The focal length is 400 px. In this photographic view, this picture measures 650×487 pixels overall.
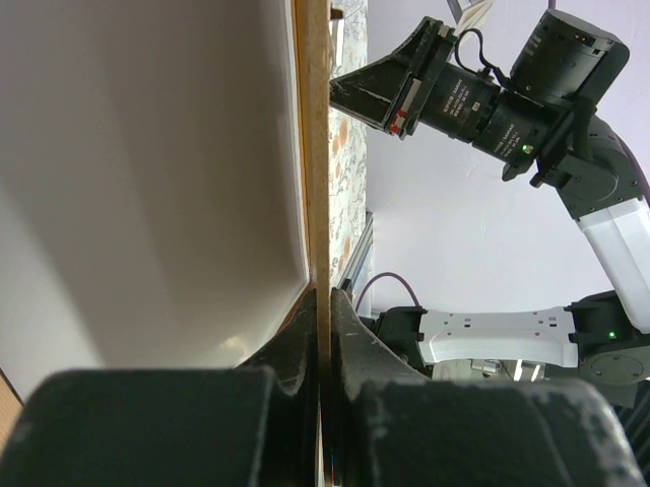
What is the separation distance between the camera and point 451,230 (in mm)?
823

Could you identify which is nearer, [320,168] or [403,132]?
[320,168]

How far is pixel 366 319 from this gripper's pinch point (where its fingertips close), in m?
0.51

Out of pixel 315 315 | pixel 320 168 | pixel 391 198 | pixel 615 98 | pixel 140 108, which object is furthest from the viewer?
pixel 391 198

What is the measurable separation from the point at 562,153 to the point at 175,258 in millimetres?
314

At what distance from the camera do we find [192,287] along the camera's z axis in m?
0.25

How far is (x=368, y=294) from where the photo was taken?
3.028 feet

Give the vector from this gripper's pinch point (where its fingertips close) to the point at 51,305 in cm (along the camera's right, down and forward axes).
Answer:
(-11.3, 0.6, 1.3)

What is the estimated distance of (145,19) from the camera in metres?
0.18

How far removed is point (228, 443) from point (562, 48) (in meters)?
0.36

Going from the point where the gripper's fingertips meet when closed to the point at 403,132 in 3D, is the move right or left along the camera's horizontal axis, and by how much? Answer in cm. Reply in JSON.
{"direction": "right", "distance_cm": 7.0}

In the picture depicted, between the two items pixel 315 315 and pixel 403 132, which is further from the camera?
pixel 403 132

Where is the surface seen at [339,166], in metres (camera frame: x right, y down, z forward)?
(0.012, -0.111, 0.568)

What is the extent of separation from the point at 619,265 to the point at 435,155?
40.6 centimetres

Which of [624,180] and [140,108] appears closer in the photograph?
[140,108]

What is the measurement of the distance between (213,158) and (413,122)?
19.6cm

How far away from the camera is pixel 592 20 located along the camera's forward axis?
1.868ft

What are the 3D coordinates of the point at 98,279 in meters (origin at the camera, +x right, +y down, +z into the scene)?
(-0.108, 0.016, 0.183)

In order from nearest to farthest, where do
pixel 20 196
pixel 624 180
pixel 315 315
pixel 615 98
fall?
pixel 315 315, pixel 20 196, pixel 624 180, pixel 615 98

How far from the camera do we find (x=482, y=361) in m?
0.55

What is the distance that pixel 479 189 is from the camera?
755mm

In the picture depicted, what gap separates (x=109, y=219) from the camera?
18.4cm

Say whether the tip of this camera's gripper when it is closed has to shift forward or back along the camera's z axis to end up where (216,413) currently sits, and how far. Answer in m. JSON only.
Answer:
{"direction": "back", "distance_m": 0.118}

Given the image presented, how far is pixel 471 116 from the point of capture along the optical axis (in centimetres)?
35.2

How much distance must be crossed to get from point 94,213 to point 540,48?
1.082 ft

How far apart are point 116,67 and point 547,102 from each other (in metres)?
0.32

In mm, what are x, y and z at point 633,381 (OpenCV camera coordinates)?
(355, 162, 463)
